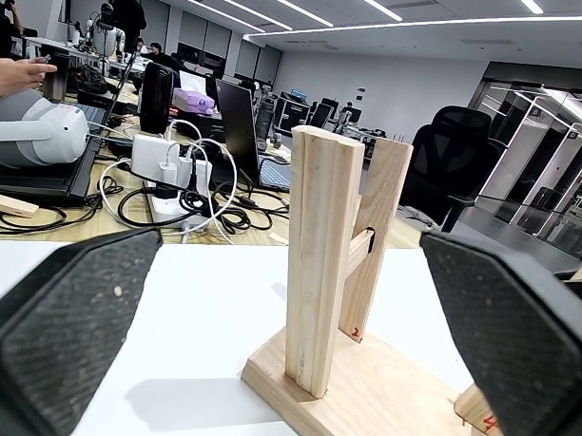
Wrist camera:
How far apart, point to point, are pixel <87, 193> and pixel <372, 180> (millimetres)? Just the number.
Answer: 461
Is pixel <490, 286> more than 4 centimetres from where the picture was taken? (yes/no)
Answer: Yes
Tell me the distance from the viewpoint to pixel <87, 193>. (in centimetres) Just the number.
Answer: 47.6
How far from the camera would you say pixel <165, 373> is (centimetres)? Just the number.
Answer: 24.2
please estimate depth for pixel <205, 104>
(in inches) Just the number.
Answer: 42.6
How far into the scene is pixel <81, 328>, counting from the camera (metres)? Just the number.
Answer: 0.060
